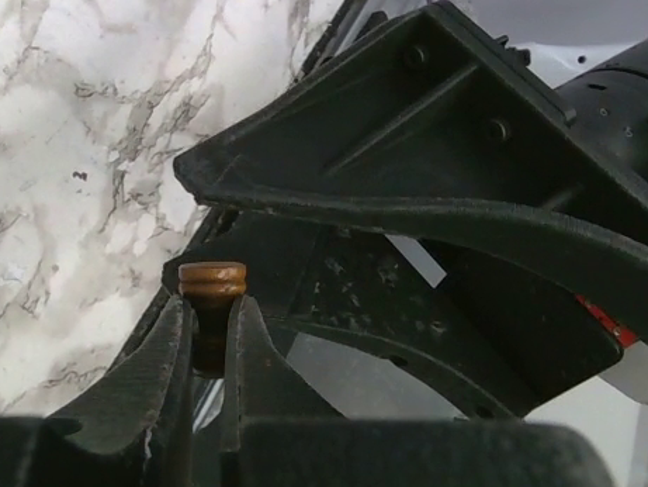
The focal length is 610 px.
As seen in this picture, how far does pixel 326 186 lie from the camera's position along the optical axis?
0.150 meters

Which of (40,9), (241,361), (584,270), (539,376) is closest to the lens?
(241,361)

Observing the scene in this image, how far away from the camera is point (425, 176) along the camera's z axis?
157 millimetres

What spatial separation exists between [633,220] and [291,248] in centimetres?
9.6

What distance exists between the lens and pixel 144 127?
36.2 centimetres

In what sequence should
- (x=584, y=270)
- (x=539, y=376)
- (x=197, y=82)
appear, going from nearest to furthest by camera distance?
(x=584, y=270) < (x=539, y=376) < (x=197, y=82)

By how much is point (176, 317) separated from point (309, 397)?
0.047 meters

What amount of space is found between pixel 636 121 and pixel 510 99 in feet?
0.206

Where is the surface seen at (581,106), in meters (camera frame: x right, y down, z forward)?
(0.078, -0.042, 0.197)

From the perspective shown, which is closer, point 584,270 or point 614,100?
point 584,270

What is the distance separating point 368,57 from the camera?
0.164 metres

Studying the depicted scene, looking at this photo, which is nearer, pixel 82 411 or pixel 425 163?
pixel 82 411

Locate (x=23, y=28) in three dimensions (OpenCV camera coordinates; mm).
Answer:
(-153, -109, 290)

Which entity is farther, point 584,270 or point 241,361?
point 584,270

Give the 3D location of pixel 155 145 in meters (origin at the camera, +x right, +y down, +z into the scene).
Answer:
(-0.106, -0.061, 0.371)

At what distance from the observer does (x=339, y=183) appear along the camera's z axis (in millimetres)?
151

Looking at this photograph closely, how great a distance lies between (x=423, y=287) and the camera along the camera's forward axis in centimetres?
20.6

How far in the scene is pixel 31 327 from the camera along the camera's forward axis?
30.8cm

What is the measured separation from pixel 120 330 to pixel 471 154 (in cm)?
26.5

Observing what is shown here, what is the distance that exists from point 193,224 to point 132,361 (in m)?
0.313

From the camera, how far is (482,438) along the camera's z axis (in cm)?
3.6

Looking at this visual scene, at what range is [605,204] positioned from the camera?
153 millimetres

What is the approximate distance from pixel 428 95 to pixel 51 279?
0.241 m
